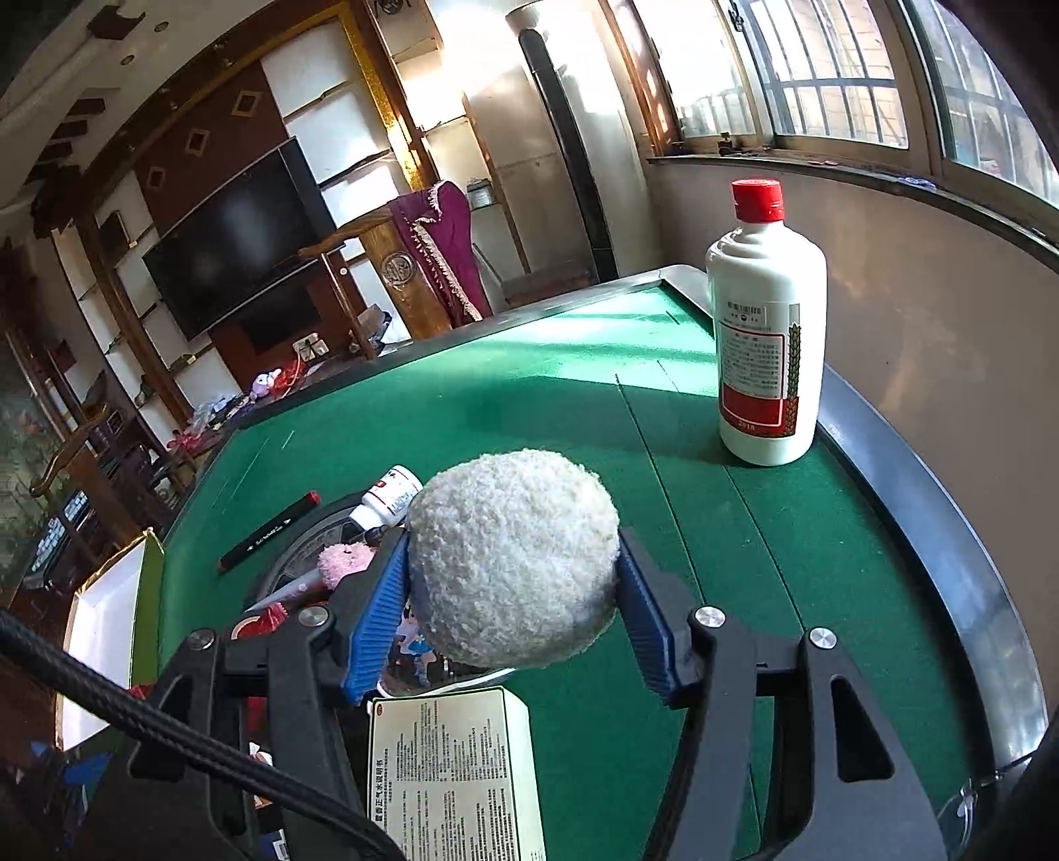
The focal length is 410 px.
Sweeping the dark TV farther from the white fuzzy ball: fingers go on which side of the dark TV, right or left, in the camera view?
Right.

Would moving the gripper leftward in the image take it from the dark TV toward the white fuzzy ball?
No.

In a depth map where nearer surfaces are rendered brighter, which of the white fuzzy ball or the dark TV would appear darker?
The dark TV.

